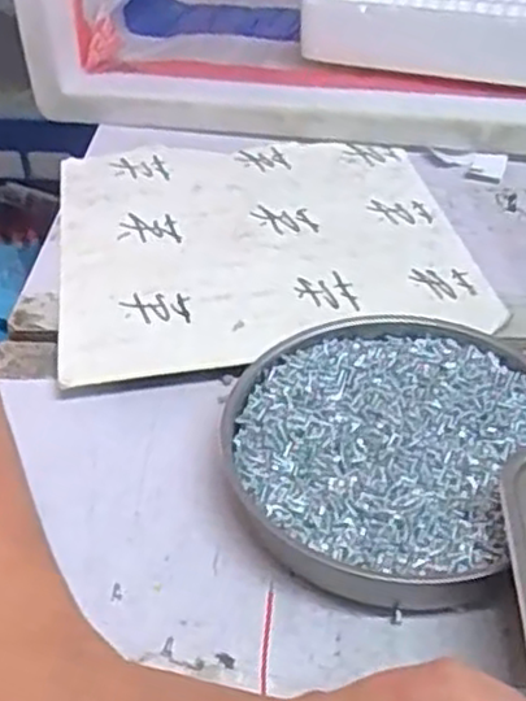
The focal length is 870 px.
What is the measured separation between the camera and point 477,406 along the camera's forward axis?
351 mm

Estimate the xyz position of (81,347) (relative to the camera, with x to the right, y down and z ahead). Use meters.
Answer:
(-0.083, -0.001, 0.399)

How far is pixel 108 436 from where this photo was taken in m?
0.371

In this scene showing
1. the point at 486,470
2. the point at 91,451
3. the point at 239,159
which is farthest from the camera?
the point at 239,159

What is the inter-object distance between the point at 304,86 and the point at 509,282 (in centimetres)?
21.4

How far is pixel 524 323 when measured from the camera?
407 millimetres

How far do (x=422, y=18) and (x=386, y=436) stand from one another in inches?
12.14

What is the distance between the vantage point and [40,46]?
571 millimetres

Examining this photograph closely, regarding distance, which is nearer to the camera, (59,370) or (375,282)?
(59,370)

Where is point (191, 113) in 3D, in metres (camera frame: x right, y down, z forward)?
(-0.046, -0.153, 0.566)

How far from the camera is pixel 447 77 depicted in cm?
54.9

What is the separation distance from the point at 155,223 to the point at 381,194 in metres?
0.131

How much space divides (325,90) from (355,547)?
1.132 ft

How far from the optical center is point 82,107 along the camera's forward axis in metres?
0.582

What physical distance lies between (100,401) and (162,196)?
0.166 meters

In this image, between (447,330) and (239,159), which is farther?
(239,159)

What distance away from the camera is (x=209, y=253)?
46.1 cm

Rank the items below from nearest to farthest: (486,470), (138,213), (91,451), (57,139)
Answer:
(486,470), (91,451), (138,213), (57,139)

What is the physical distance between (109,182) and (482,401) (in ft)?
0.907

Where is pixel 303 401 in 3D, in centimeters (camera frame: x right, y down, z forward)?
(1.6, 2.1, 35.6)

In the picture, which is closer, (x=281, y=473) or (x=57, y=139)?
(x=281, y=473)

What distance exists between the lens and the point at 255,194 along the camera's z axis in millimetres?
509

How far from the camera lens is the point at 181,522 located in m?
0.334
